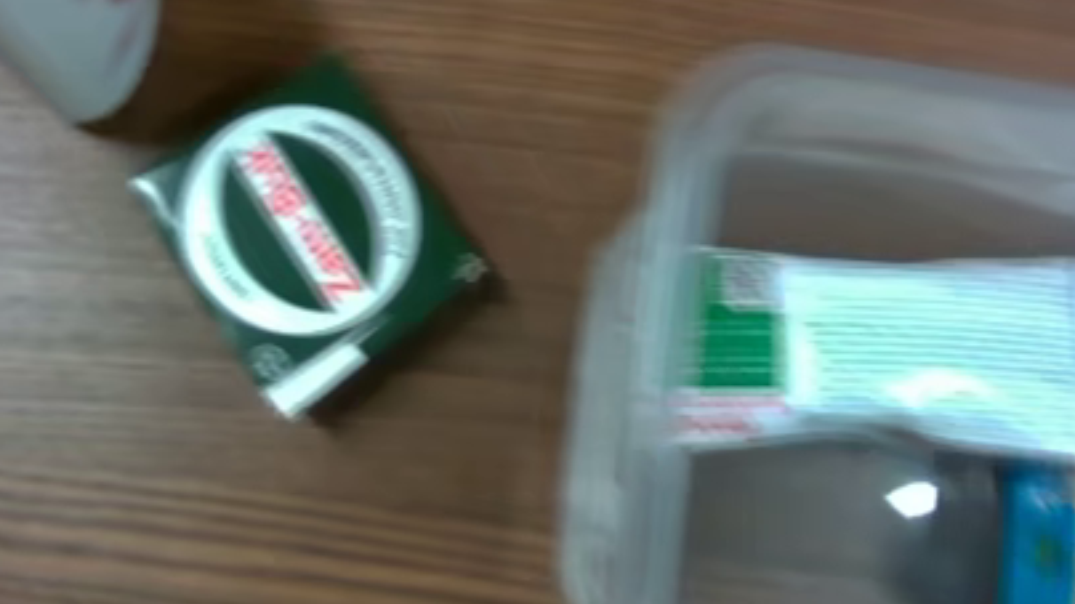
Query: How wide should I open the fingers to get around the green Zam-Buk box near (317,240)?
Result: 2.4 inches.
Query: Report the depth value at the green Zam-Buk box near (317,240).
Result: 8.6 inches.
